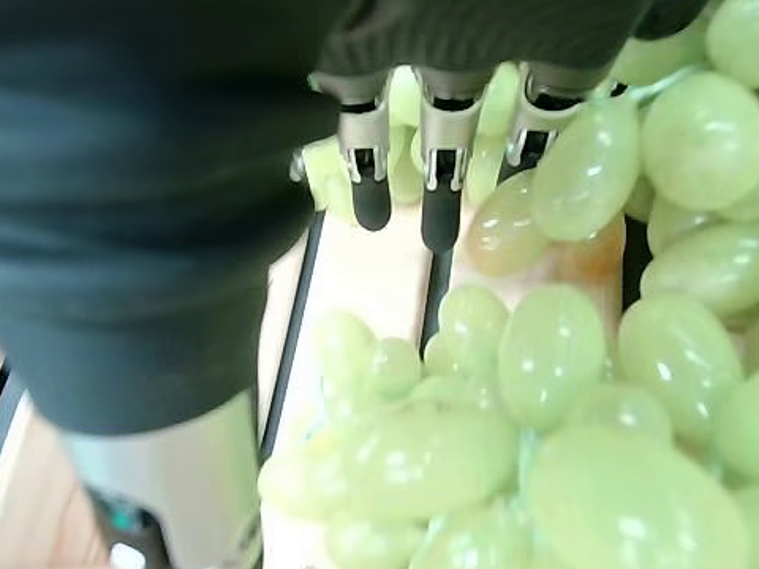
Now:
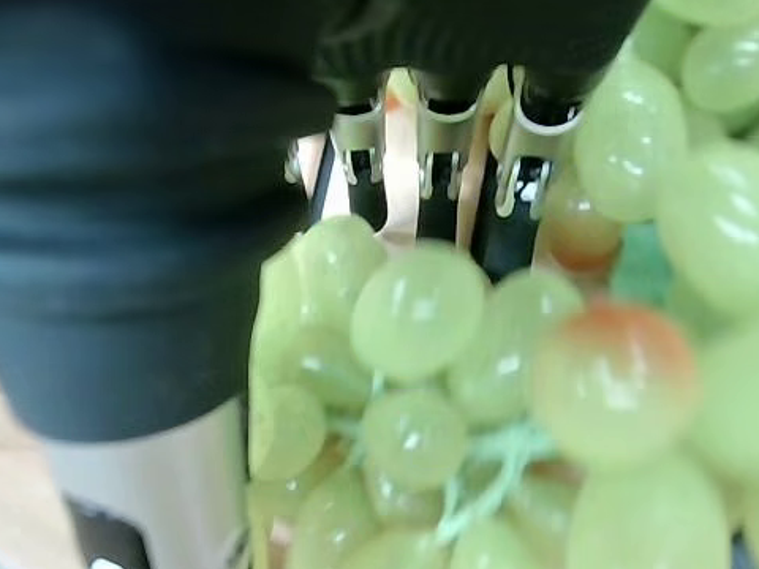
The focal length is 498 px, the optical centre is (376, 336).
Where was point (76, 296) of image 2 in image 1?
on the gripper
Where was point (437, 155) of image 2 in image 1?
on the gripper
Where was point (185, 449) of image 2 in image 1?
on the gripper
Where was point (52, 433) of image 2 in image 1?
on the gripper
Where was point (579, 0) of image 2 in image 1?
on the gripper
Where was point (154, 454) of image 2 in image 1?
on the gripper
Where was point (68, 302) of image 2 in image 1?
on the gripper
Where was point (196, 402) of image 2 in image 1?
on the gripper
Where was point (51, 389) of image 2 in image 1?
on the gripper
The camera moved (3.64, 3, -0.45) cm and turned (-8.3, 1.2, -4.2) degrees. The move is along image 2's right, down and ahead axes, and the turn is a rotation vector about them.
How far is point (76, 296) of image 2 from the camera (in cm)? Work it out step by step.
In image 1: it moves with the camera, so can't triangulate
Depth by eye ≈ 4.6 cm
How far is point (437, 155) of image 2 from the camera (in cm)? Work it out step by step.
In image 1: it moves with the camera, so can't triangulate
Depth by eye ≈ 13.6 cm
